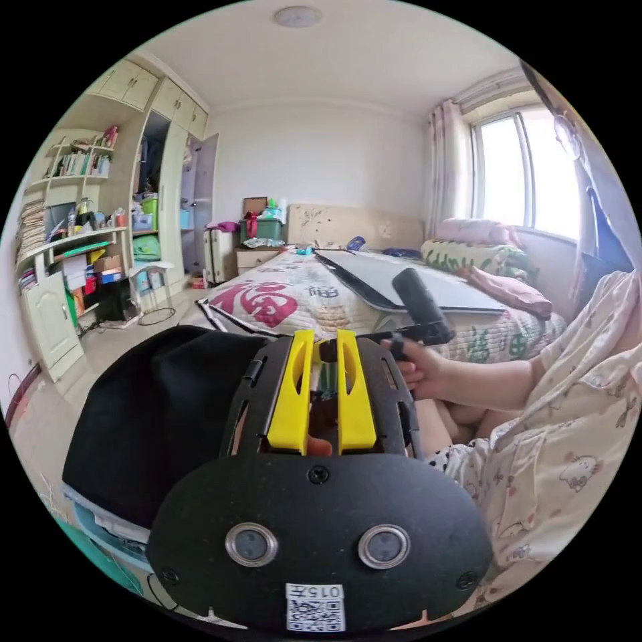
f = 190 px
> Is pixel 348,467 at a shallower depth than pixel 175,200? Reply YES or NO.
YES
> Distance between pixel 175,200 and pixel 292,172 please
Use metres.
About 2.60 m, straight-line.
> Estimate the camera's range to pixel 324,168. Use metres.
Depth: 3.26 m.
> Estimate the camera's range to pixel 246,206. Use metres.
It's about 3.55 m away.
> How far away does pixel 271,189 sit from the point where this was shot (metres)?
3.43 m, roughly.
